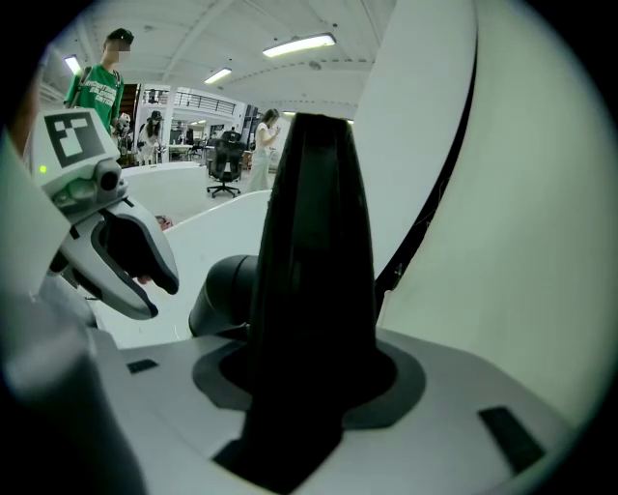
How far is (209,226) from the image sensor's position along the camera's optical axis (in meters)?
0.765

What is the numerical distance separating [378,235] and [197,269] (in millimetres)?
888

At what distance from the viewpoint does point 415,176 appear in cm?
23.8

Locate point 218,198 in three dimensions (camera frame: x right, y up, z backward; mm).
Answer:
(-1816, 1001, -2559)

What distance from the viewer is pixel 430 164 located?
0.214 meters

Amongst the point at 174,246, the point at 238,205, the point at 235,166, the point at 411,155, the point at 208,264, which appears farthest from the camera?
the point at 235,166

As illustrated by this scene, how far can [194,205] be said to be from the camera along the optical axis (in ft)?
6.573

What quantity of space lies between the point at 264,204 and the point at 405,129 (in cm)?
104.2

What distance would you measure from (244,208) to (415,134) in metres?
1.033

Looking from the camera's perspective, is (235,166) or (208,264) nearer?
(208,264)

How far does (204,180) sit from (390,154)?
2.647m

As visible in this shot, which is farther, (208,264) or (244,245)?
(244,245)

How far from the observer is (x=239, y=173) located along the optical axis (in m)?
2.551

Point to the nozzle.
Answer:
[314, 261]

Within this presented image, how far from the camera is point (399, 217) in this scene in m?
0.282

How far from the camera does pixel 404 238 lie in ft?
0.972

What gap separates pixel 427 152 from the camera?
0.209 meters

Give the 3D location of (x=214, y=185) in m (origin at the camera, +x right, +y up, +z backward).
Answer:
(-2.078, 1.396, -2.724)
